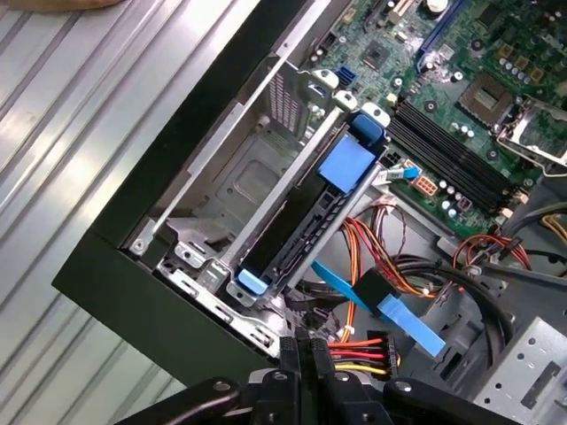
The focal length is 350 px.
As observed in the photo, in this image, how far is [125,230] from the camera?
0.174 m

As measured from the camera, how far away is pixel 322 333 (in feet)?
0.920

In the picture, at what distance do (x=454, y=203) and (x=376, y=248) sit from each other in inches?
4.33

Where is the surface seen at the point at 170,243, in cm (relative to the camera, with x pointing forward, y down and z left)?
(17.8, 1.3, 5.7)

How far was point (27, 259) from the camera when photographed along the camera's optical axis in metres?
0.348

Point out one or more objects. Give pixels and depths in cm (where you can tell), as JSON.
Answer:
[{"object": "blue ribbon cable", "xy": [398, 313]}, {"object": "disk", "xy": [306, 235], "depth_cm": 19.7}]

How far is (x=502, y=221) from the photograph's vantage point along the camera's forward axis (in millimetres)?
330

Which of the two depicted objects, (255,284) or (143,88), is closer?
(255,284)

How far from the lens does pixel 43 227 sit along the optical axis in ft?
1.141

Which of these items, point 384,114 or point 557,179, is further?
point 557,179

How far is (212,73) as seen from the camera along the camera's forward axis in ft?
0.571

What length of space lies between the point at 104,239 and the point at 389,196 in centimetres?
25.0

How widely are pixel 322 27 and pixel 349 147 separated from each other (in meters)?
0.176

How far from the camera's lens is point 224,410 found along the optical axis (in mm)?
92

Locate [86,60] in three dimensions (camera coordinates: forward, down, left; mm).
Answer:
(347, -157, 197)

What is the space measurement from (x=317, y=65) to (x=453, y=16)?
0.453 ft

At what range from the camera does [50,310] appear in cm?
34.8
